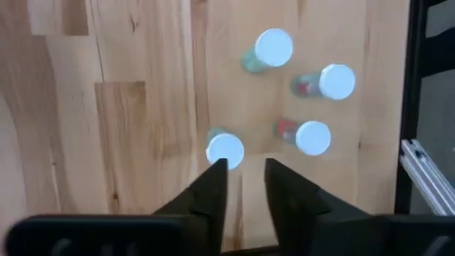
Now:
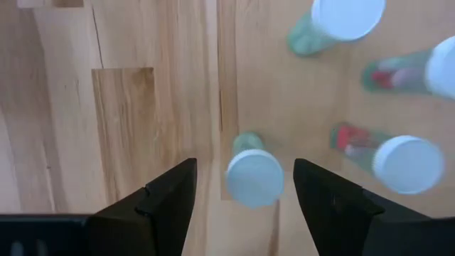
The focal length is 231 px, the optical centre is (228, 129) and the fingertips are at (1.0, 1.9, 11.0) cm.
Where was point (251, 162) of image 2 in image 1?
[222, 141]
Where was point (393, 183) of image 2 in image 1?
[306, 150]
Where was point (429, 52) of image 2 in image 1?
[320, 73]
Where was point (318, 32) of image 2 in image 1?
[260, 60]
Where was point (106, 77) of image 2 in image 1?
[106, 89]
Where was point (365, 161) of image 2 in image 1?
[293, 139]
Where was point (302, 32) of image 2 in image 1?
[251, 57]
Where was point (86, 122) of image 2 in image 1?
[89, 124]
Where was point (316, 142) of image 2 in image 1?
[263, 131]
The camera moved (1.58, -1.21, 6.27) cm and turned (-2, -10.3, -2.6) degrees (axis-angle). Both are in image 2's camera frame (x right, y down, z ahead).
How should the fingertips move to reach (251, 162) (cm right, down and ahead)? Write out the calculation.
In image 1: (222, 141)
Lens distortion: small
With the camera's turn undone = (222, 141) rotated by (2, 10.3, 2.6) degrees = (263, 134)
Shift in y = 134 - 162 = -28 px
Pixels from centre = 134 - 129 = 5 px
Depth = (focal length × move down - pixels from centre × move ahead) / shift = (231 × (-1.21) - 5 × 6.27) / (-28) = (-279.51 - 31.35) / (-28) = -310.86 / (-28) = 11.1 cm
Right of the camera = (x - centre x) × depth / focal length = (251 - 228) × 11.1 / 231 = 1.1 cm
Down from the camera = (y - centre y) × depth / focal length = (162 - 129) × 11.1 / 231 = 1.6 cm
Offset = (right, down, depth) - fingertips = (1.1, 1.6, 11.1) - (1.0, 1.9, 11.0) = (0.1, -0.3, 0.1) cm
Is that point where the fingertips would close? yes
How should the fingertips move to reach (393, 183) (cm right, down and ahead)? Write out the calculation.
In image 1: (306, 150)
Lens distortion: small
With the camera's turn undone = (306, 150) rotated by (2, 10.3, 2.6) degrees = (355, 148)
Shift in x = 355 - 393 = -38 px
Pixels from centre = 355 - 228 = 127 px
Depth = (focal length × move right - pixels from centre × move ahead) / shift = (231 × 1.58 - 127 × 6.27) / (-38) = (364.98 - 796.29) / (-38) = -431.31 / (-38) = 11.4 cm
Right of the camera = (x - centre x) × depth / focal length = (393 - 228) × 11.4 / 231 = 8.1 cm
Down from the camera = (y - centre y) × depth / focal length = (183 - 129) × 11.4 / 231 = 2.7 cm
Offset = (right, down, depth) - fingertips = (8.1, 2.7, 11.4) - (1.0, 1.9, 11.0) = (7.1, 0.8, 0.4) cm
Is that point where the fingertips would close? no
